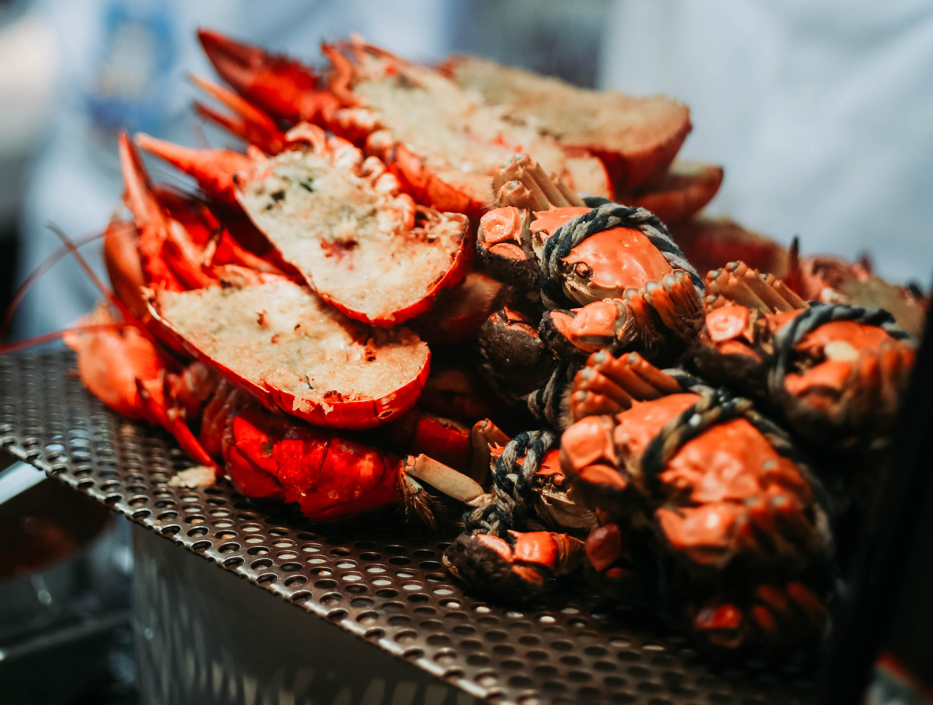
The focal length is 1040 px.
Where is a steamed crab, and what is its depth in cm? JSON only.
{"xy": [698, 505], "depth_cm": 26.7}
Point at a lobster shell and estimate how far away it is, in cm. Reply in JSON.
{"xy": [275, 391], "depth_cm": 34.2}
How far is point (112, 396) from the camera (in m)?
0.422
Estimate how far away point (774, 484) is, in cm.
26.6
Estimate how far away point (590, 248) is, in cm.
31.7
